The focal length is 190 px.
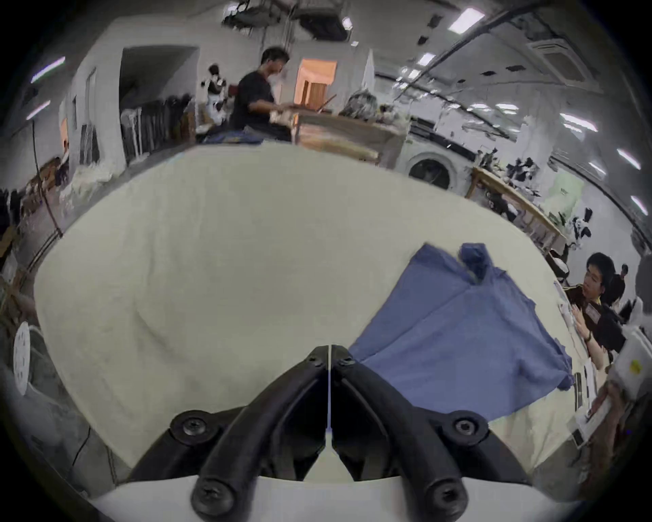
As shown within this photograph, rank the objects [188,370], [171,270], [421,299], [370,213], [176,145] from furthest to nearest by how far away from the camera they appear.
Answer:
[176,145] > [370,213] > [421,299] > [171,270] > [188,370]

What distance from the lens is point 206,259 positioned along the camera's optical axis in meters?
0.266

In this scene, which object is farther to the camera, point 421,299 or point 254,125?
point 254,125

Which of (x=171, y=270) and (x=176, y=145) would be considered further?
(x=176, y=145)

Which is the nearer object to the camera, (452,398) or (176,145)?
(452,398)

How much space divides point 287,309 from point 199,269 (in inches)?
5.81

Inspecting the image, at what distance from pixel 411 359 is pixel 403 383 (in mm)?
36

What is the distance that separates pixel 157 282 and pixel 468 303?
538 millimetres

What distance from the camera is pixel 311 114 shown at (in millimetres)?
1210

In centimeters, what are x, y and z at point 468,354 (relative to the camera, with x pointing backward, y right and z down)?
(-23.5, 23.1, 15.1)

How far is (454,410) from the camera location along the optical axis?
17.4cm

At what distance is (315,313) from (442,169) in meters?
1.530

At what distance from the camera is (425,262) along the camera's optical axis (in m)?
0.359

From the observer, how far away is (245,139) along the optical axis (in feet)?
2.343

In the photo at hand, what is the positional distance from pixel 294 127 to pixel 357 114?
0.609m

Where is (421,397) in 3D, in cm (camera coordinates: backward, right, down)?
(-18.8, 12.1, 17.4)

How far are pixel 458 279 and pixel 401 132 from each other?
4.255 feet

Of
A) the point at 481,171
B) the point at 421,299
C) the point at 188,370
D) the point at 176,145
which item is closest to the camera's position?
the point at 188,370

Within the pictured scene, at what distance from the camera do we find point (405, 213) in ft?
1.688

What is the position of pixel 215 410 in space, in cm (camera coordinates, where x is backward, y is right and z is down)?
(-13.9, -11.6, 15.5)

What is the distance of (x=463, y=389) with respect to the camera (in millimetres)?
194

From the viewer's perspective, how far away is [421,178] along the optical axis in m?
1.320

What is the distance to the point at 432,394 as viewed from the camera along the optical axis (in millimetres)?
191
